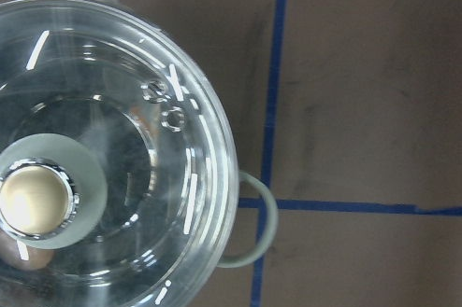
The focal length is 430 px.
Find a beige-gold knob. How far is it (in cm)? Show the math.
Pixel: (35, 200)
Endpoints: (8, 175), (58, 225)
Size in the image = √((58 − 8)² + (225 − 175)²) = 71 px
Physical size ≈ 3.5 cm
Distance = focal length × physical size / size in the image = 430 × 3.5 / 71 = 21.2 cm
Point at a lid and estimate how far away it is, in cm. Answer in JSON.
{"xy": [55, 167], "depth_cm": 22.3}
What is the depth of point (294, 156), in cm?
41.7
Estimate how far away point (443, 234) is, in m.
0.427
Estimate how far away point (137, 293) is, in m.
0.314
